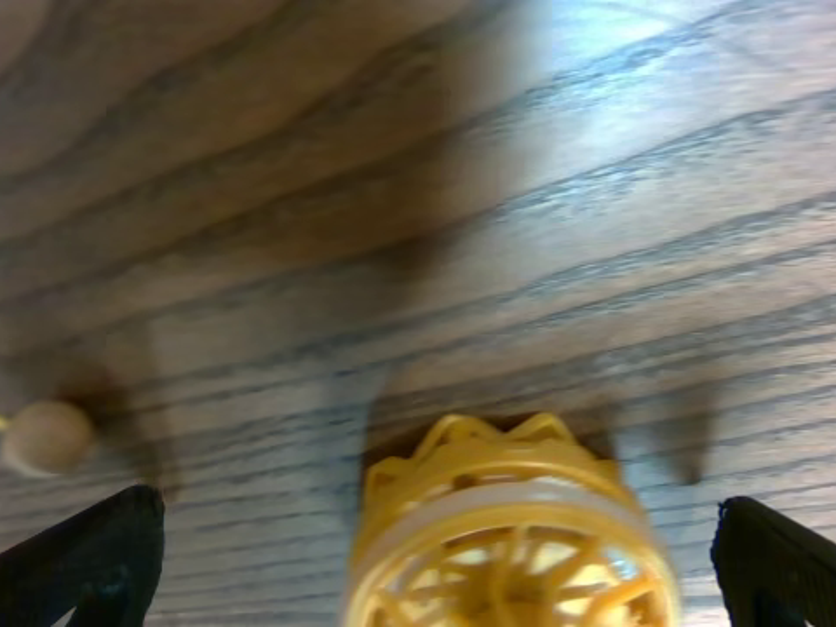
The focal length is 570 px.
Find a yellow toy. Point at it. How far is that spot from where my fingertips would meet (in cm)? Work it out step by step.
Where the fingertips would meet: at (436, 515), depth ≈ 9.5 cm
Yellow toy: at (507, 542), depth ≈ 7.8 cm
Forward = object depth − fingertip depth = 7.8 − 9.5 = -1.7 cm
Right of the fingertips ≈ 1.0 cm
Down from the fingertips ≈ -0.2 cm
Straight-line distance = √(forward² + right² + down²) = √((-1.7)² + 1.0² + (-0.2)²) = 2.0 cm
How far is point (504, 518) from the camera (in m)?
0.08
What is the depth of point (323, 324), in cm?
9.0
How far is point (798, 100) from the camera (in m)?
0.08
